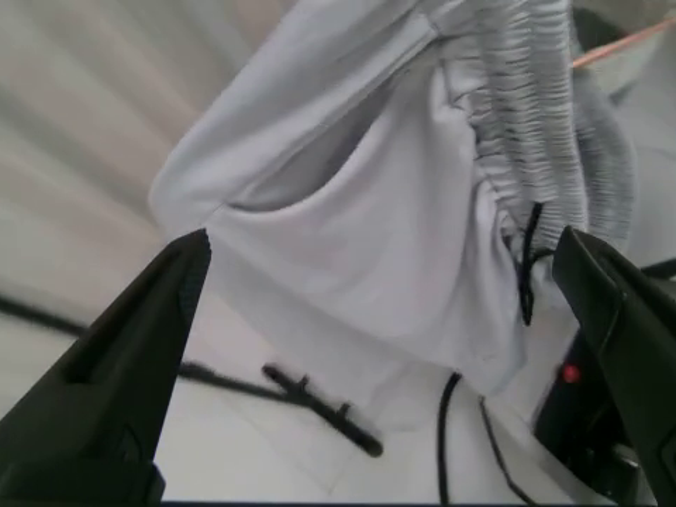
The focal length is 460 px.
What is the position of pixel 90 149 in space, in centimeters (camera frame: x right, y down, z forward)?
(-67.4, -28.3, 126.5)

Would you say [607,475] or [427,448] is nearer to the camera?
[607,475]

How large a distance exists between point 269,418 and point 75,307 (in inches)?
27.02

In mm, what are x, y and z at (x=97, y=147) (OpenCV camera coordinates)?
(-661, -293, 1276)

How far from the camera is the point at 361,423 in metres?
1.191

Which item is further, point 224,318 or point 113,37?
point 224,318

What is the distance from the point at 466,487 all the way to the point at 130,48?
138.6cm

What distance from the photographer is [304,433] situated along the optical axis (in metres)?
1.238

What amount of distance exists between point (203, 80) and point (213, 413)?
101.2cm

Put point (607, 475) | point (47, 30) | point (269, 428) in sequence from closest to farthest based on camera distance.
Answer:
1. point (607, 475)
2. point (47, 30)
3. point (269, 428)

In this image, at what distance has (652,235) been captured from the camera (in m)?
1.126

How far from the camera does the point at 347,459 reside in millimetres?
1168

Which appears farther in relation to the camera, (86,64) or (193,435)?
(193,435)

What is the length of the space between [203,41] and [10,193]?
0.672m

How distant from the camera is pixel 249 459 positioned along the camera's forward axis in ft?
4.159

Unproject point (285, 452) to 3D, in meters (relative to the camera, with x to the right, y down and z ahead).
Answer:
(-0.141, 0.535, 1.236)

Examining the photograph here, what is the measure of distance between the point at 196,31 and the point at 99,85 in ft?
1.059

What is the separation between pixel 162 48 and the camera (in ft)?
4.244

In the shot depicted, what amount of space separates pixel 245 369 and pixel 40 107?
87.1 centimetres

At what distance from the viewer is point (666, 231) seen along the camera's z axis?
111.8cm

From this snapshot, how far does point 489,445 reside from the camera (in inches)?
41.95

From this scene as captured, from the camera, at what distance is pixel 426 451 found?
1.109 m

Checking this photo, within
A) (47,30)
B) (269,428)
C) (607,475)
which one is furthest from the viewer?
(269,428)
